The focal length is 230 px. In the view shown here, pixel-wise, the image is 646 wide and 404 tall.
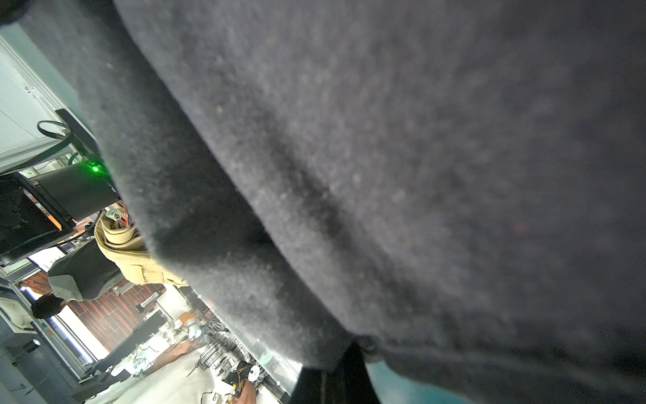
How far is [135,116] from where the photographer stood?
56 millimetres

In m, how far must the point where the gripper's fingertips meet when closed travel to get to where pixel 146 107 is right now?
0.093

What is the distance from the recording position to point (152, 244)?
66 millimetres

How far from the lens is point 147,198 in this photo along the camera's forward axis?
0.202 feet

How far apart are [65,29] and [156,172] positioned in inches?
1.42

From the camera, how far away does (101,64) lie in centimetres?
5.4

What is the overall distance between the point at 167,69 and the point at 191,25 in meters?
0.011

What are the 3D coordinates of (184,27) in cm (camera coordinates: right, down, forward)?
(-3.0, -3.4, 4.8)

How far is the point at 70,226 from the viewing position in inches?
10.70

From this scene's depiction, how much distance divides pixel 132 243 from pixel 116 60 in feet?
1.815

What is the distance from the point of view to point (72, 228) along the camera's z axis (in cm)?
27.2

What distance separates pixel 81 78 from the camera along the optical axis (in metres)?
0.056

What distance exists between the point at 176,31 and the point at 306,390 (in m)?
0.088

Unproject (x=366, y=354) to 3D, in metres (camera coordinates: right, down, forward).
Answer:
(0.016, 0.054, 0.085)

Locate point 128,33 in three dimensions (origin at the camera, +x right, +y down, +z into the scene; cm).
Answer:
(-4.7, -3.7, 5.4)

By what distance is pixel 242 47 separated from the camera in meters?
0.047

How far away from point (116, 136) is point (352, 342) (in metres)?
0.089

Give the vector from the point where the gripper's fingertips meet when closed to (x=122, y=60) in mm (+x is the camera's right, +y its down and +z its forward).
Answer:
(-49, -82, -41)

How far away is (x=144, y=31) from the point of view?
0.050 meters
